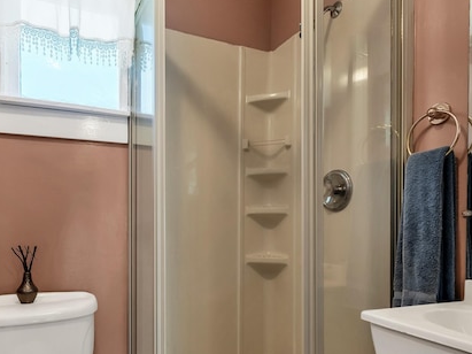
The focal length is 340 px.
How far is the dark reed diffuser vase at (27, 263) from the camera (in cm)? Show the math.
Edges: (24, 246), (25, 304)
Actual span ≈ 23.4 cm
Apparent span = sqrt((25 - 24)^2 + (304 - 246)^2) = 58 px
Distance = focal length * actual span / apparent span = 340 * 23.4 / 58 = 137.2 cm
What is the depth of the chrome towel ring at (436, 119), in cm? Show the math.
Edges: (407, 131), (461, 131)
Actual span ≈ 14.9 cm
Apparent span = 461 - 407 = 54 px
Distance = focal length * actual span / apparent span = 340 * 14.9 / 54 = 93.8 cm
